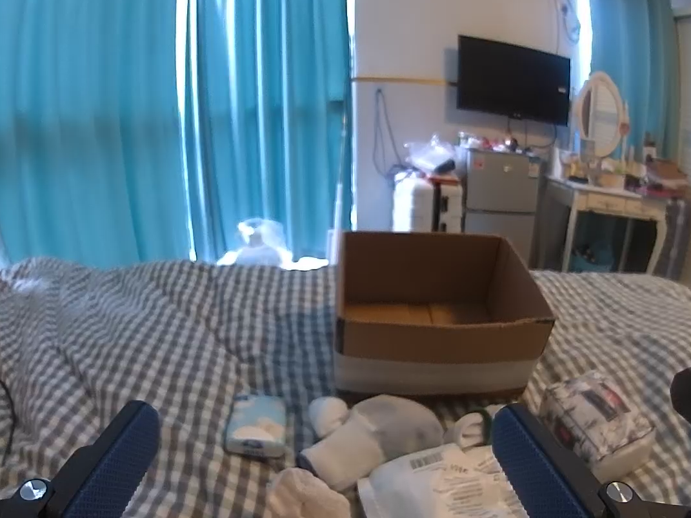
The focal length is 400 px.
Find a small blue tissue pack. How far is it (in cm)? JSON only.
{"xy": [256, 423], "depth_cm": 35.2}
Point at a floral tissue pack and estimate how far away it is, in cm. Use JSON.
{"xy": [595, 420], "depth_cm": 30.2}
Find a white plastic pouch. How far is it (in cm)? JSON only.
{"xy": [446, 504], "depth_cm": 24.5}
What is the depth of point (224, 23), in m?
1.856
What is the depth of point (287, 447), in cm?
35.3
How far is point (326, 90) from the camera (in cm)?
204.6
